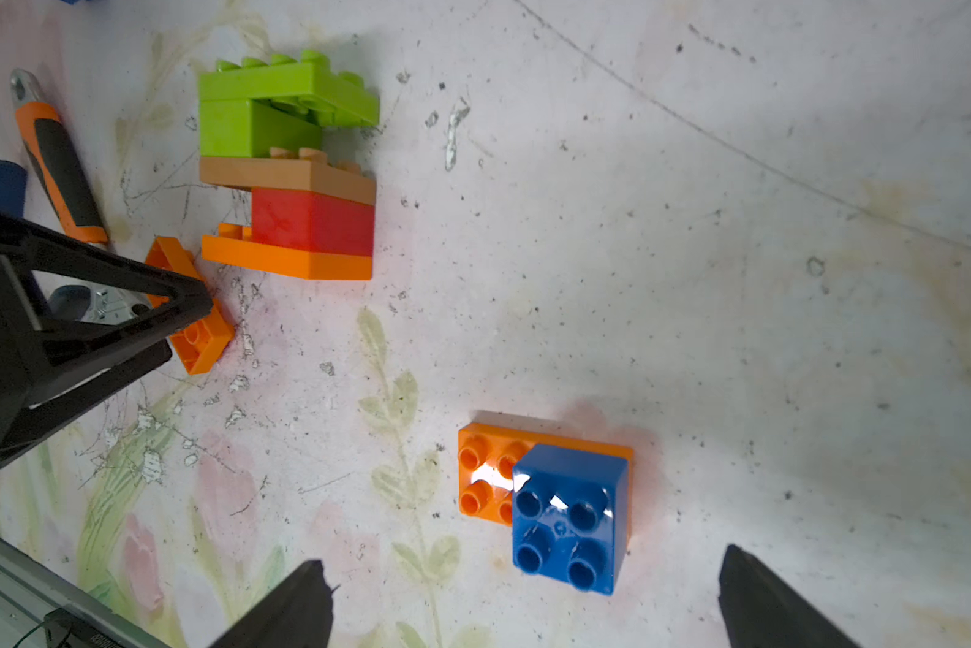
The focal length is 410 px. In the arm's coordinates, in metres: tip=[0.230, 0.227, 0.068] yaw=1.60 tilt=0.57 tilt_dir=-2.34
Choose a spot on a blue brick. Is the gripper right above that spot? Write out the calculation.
Blue brick: pixel (571, 507)
Going straight down, the gripper lands at: (564, 524)
Gap right in the image ≈ 0.003 m
Gap up in the image ≈ 0.007 m
Image right, in the arm's axes = (cos(yaw), sin(yaw)) = (cos(1.60), sin(1.60)) = (-0.029, 1.000)
Image up, in the arm's axes = (-sin(yaw), cos(yaw)) = (-1.000, -0.029)
Move = gap right · image right + gap up · image up = 0.003 · (-0.029, 1.000) + 0.007 · (-1.000, -0.029) = (-0.007, 0.003) m
New position = tip + move = (0.230, 0.227) + (-0.007, 0.003) = (0.223, 0.230) m
Distance to move = √((-0.007)² + 0.003²) = 0.008 m
Lined up (within 0.02 m)? 0.008 < 0.02, so yes
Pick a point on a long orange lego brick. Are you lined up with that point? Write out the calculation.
Long orange lego brick: pixel (493, 449)
Going straight down, the gripper lands at: (564, 524)
Gap right in the image ≈ -0.034 m
Gap up in the image ≈ 0.012 m
Image right, in the arm's axes = (cos(yaw), sin(yaw)) = (cos(1.60), sin(1.60)) = (-0.029, 1.000)
Image up, in the arm's axes = (-sin(yaw), cos(yaw)) = (-1.000, -0.029)
Move = gap right · image right + gap up · image up = -0.034 · (-0.029, 1.000) + 0.012 · (-1.000, -0.029) = (-0.011, -0.034) m
New position = tip + move = (0.230, 0.227) + (-0.011, -0.034) = (0.219, 0.193) m
Distance to move = √((-0.011)² + (-0.034)²) = 0.036 m
Lined up (within 0.02 m)? 0.036 ≥ 0.02, so no
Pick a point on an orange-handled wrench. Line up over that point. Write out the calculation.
Orange-handled wrench: pixel (56, 165)
Going straight down, the gripper lands at: (564, 524)
Gap right in the image ≈ -0.333 m
Gap up in the image ≈ 0.141 m
Image right, in the arm's axes = (cos(yaw), sin(yaw)) = (cos(1.60), sin(1.60)) = (-0.029, 1.000)
Image up, in the arm's axes = (-sin(yaw), cos(yaw)) = (-1.000, -0.029)
Move = gap right · image right + gap up · image up = -0.333 · (-0.029, 1.000) + 0.141 · (-1.000, -0.029) = (-0.131, -0.337) m
New position = tip + move = (0.230, 0.227) + (-0.131, -0.337) = (0.099, -0.110) m
Distance to move = √((-0.131)² + (-0.337)²) = 0.362 m
Lined up before the move (within 0.02 m)? 0.362 ≥ 0.02, so no
